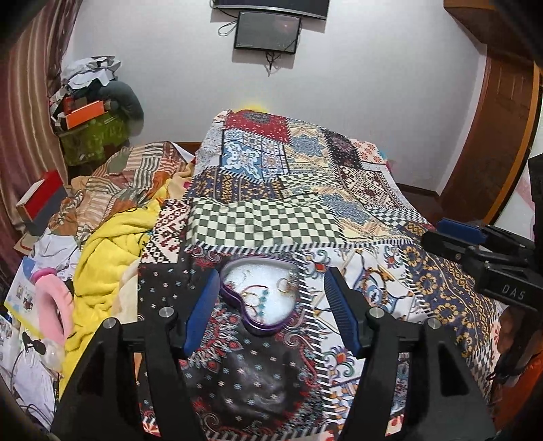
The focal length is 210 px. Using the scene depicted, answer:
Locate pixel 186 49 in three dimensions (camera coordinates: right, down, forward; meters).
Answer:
(-0.586, -1.150, 0.977)

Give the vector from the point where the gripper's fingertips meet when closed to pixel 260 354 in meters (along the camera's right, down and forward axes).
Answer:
(-0.013, 0.115, 0.064)

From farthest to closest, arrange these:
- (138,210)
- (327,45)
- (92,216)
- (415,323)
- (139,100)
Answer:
(139,100) → (327,45) → (92,216) → (138,210) → (415,323)

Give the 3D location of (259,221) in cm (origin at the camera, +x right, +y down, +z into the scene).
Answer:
(-2.1, 0.5, 34.8)

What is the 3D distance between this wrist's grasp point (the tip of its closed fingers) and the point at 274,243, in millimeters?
184

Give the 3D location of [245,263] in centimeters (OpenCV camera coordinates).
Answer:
(-3.5, 5.9, 27.2)

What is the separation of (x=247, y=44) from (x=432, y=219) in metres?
2.106

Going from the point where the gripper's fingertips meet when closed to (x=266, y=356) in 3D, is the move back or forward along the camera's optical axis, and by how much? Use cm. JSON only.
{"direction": "forward", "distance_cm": 6.3}

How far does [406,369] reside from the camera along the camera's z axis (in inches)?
7.08

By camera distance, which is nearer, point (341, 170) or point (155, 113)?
point (341, 170)

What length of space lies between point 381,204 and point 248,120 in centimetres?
54.5

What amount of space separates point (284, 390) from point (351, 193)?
575 mm

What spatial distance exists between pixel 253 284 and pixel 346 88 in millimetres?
1535

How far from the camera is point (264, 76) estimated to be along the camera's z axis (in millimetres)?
1182

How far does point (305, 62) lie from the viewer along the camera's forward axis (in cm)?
111.7

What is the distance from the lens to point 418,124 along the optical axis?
54.23 inches

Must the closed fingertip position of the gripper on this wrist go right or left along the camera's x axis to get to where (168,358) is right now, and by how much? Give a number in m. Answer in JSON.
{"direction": "left", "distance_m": 0.033}

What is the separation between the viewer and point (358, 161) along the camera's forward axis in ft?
2.449

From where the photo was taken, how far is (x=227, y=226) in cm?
32.9

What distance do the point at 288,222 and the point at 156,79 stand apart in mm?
1518

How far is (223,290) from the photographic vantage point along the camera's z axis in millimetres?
233

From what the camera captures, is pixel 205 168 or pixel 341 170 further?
pixel 341 170

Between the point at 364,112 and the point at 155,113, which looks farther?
the point at 364,112

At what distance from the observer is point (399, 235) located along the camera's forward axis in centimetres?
36.2

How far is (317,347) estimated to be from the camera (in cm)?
20.9

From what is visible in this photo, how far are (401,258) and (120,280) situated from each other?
1.596 feet

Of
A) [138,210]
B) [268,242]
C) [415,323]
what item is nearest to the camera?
[415,323]
